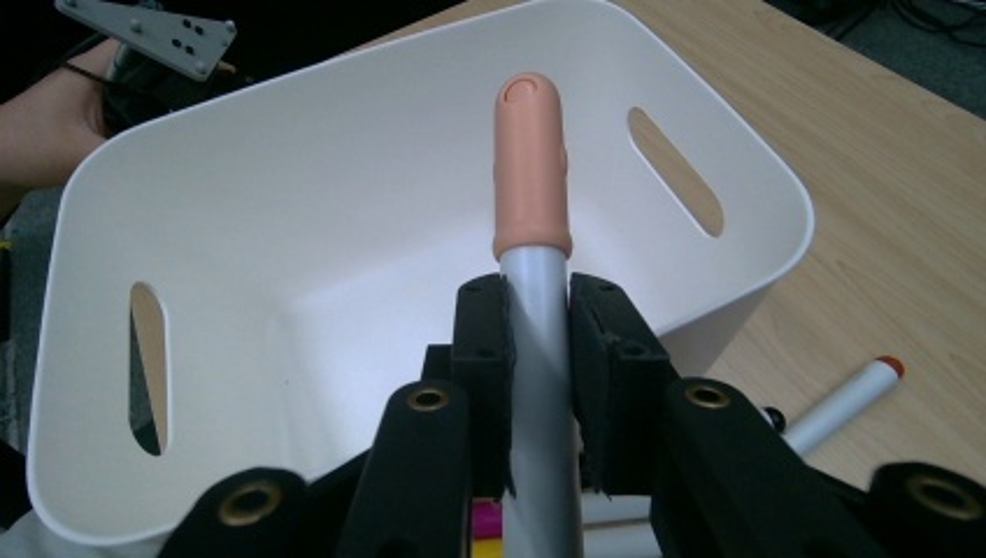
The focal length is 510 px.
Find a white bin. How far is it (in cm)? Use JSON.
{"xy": [73, 233], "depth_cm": 20.7}
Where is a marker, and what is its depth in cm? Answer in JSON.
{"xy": [531, 222], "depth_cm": 10.7}
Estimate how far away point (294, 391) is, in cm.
30.1
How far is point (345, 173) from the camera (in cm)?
28.4
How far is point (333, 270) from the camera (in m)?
0.330
